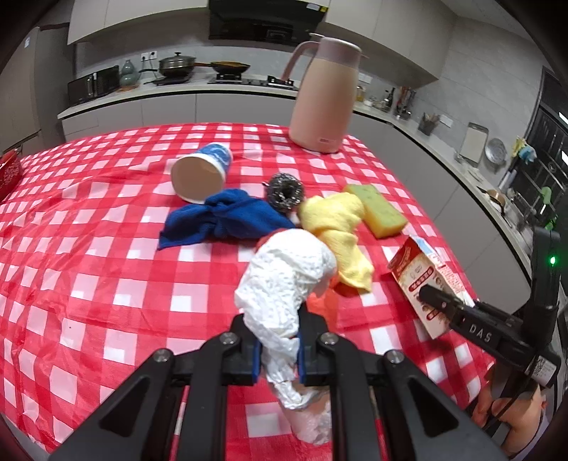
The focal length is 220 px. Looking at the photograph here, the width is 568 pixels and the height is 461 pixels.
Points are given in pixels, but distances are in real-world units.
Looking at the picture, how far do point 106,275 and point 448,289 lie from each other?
13.73 inches

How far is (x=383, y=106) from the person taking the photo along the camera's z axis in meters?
1.75

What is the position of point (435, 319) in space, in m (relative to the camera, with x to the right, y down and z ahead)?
(0.155, 0.076, 0.161)

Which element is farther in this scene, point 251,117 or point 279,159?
point 251,117

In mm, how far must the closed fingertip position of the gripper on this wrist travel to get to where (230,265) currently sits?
102

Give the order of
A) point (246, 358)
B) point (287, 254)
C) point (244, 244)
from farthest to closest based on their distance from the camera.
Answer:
point (244, 244)
point (287, 254)
point (246, 358)

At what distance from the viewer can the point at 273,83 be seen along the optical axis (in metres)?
1.42

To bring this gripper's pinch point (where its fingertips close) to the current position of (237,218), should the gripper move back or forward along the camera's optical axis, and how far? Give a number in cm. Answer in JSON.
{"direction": "forward", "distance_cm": 7.7}

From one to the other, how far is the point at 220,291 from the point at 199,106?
1596mm

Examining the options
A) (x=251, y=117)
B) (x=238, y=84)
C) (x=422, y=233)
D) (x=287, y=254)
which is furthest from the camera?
(x=251, y=117)

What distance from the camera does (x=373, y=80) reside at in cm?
168.6

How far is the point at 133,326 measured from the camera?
0.16m

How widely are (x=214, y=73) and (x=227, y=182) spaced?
1.98m

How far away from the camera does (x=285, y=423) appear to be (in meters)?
0.13

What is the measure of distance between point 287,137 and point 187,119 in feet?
4.28

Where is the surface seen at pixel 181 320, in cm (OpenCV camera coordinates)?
(-8.5, 7.0, 17.2)

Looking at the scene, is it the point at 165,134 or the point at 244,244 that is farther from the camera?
the point at 165,134

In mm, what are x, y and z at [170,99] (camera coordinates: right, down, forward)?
(-775, -1040, 1190)

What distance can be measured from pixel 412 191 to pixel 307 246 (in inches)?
70.81

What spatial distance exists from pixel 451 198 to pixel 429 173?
10.60 inches

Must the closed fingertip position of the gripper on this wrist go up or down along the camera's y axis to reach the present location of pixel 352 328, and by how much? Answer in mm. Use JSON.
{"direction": "down", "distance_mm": 51}

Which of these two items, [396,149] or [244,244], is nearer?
[244,244]

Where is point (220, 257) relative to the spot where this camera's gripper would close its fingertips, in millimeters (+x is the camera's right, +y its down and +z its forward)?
(-60, -18, 94)

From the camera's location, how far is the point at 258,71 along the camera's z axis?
5.190 ft

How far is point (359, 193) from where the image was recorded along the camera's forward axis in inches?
12.68

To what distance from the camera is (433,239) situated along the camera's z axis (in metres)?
0.32

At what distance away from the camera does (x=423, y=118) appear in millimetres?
1603
